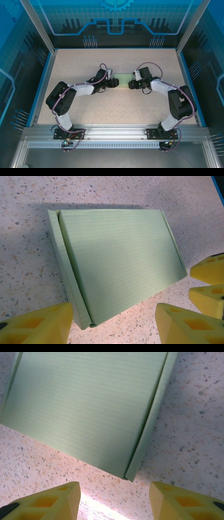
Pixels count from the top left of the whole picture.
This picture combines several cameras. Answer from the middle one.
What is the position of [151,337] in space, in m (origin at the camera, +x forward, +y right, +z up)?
(0.180, 0.053, -0.103)

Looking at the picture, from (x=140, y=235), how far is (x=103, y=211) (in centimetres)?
5.0

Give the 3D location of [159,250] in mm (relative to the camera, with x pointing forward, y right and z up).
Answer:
(167, 58, 11)

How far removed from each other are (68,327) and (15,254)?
0.287 feet

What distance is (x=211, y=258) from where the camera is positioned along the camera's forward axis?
0.190 meters

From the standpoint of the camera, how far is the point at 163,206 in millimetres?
274

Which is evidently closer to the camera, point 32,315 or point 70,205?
point 32,315

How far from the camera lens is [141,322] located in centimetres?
17.7

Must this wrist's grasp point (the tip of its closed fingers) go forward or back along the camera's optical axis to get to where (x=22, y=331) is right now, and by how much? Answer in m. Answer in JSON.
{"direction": "back", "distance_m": 0.035}

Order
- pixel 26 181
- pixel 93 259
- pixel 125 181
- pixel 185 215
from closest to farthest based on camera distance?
pixel 93 259
pixel 26 181
pixel 125 181
pixel 185 215

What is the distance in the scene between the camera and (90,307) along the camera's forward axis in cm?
10.7

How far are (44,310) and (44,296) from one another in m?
0.058

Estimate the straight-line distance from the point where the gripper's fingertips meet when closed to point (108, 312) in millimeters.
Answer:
23

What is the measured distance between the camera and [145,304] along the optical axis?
0.616 feet

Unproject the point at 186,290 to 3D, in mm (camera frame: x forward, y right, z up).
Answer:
(243, 134, -55)

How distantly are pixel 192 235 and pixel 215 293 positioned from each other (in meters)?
0.202

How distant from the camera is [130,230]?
15.2 centimetres

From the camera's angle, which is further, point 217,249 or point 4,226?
point 217,249

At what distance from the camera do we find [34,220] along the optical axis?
142mm

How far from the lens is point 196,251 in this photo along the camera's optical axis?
296 millimetres

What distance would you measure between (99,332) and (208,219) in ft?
1.328

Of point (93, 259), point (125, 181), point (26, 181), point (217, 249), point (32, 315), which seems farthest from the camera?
point (217, 249)

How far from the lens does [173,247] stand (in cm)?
18.4

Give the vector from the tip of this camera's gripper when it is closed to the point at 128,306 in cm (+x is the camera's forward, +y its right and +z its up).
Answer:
(3.2, 1.4, -0.9)

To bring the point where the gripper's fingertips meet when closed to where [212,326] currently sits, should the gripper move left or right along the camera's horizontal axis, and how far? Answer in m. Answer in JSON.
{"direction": "right", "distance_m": 0.045}

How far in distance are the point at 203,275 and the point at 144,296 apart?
11.1cm

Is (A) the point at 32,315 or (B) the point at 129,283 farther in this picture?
(B) the point at 129,283
